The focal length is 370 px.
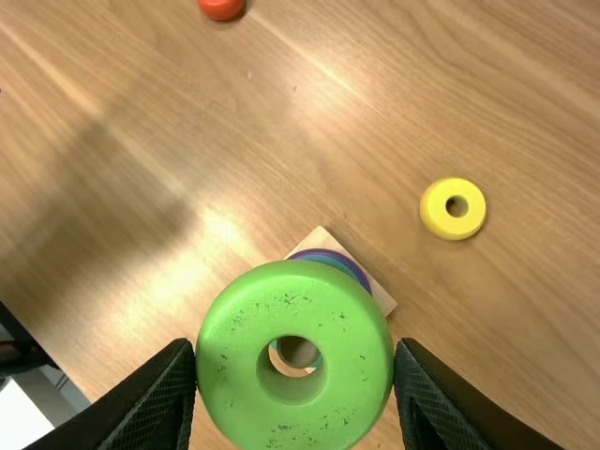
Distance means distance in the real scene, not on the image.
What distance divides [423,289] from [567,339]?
4.45 inches

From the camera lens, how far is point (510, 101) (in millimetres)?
300

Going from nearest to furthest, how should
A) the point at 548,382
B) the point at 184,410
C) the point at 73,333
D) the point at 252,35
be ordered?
the point at 184,410 → the point at 548,382 → the point at 73,333 → the point at 252,35

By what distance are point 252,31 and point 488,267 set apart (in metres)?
0.29

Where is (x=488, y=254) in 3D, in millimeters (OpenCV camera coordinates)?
(155, 22, 287)

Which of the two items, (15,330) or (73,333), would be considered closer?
(73,333)

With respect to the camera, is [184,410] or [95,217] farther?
[95,217]

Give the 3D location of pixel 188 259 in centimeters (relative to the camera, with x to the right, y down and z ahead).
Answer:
(-8.9, 2.7, 30.8)

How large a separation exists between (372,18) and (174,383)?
1.115ft

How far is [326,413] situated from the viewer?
8.7 centimetres

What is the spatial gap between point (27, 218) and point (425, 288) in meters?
0.35

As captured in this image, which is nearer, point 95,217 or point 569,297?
point 569,297

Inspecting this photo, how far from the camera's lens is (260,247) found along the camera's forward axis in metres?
0.30

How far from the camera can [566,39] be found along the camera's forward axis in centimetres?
30.2

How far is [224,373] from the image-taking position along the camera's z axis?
8.9 cm

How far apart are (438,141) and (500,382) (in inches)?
7.72

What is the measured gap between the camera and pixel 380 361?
87 millimetres

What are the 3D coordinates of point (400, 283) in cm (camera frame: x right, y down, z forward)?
(8.5, 4.5, 29.0)

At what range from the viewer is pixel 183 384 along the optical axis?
0.09 m

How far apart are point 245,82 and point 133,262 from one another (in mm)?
186

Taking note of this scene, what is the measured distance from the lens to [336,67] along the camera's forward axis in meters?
0.32

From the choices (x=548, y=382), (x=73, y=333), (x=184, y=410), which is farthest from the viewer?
(x=73, y=333)

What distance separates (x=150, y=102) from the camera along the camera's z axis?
330 mm
